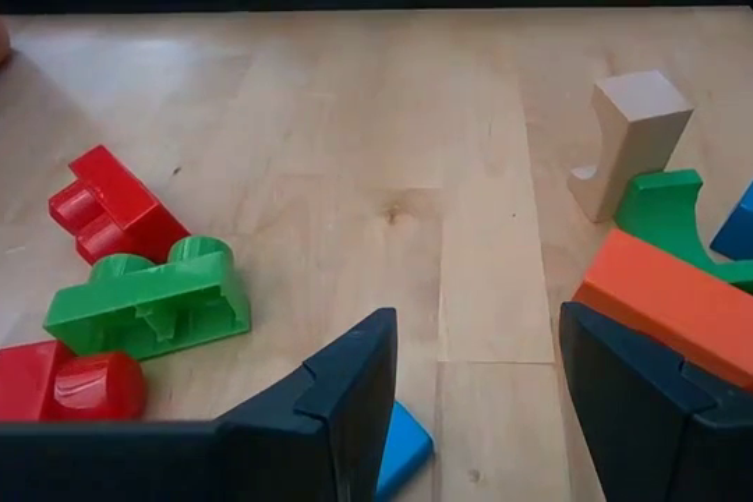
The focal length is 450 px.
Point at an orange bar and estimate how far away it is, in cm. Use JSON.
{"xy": [678, 301], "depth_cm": 14.9}
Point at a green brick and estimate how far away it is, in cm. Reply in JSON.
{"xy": [147, 296], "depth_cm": 16.7}
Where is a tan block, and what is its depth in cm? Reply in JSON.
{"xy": [635, 133], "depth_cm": 18.0}
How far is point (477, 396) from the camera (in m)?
0.171
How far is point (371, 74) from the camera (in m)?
0.307
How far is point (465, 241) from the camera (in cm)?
21.6
